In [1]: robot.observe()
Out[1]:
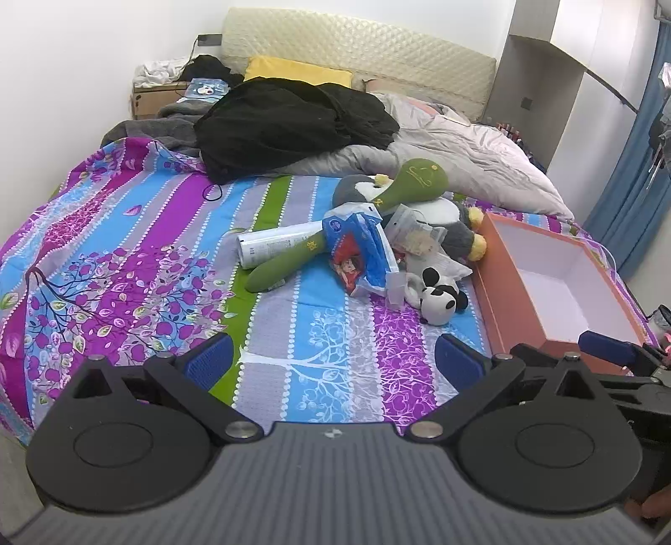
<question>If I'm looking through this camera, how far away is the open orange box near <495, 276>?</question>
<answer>19.8in.</answer>
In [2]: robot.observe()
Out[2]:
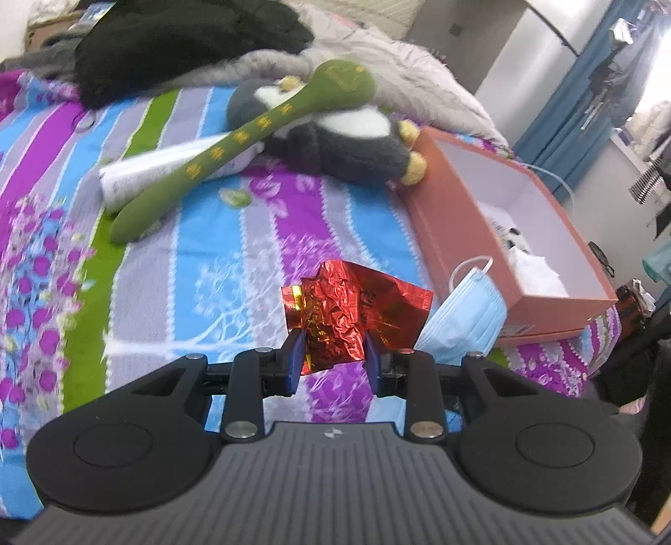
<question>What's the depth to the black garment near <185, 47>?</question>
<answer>16.7in.</answer>
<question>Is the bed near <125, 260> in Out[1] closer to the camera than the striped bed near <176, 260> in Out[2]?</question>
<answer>No.</answer>
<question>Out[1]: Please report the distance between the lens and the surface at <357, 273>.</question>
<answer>19.9in.</answer>
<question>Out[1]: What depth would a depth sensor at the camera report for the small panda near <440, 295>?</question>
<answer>18.2in.</answer>
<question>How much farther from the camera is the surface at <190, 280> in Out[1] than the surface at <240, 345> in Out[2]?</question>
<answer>6.7in.</answer>
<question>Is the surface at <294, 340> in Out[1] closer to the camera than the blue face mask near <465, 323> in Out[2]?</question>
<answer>No.</answer>
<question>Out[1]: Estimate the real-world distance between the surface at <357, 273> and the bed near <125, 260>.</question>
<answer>16.0in.</answer>
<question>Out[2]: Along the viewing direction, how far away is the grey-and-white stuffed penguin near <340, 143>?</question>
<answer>16.5in.</answer>
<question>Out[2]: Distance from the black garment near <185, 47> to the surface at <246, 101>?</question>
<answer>8.6in.</answer>
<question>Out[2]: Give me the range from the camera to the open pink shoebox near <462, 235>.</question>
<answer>14.5in.</answer>
